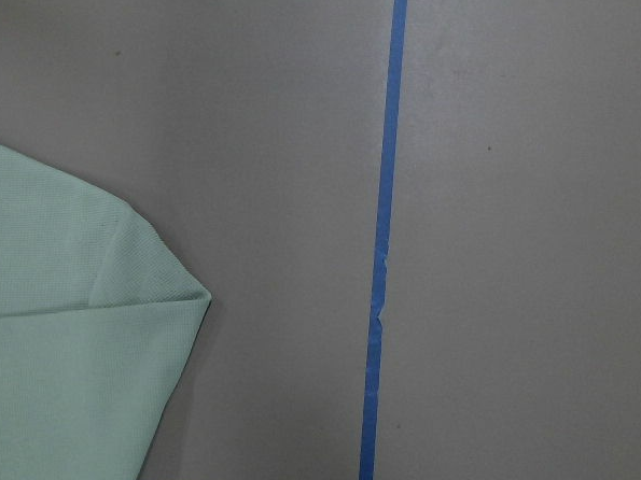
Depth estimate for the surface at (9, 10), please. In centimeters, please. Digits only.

40.0

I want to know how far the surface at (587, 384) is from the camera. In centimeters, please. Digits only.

35.2

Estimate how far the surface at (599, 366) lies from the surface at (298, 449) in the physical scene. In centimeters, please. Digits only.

22.4

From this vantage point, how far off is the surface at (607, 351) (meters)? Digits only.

0.355

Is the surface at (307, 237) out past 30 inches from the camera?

no

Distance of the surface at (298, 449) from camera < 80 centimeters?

yes

